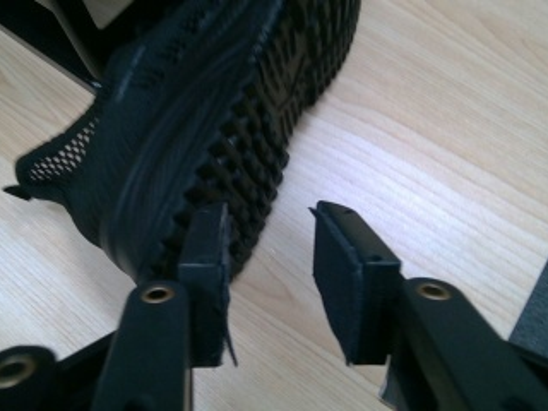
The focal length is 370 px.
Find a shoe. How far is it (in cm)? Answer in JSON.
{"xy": [172, 148], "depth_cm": 14.0}
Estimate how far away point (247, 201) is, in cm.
17.7
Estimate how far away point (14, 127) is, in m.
0.238
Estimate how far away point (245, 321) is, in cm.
19.6
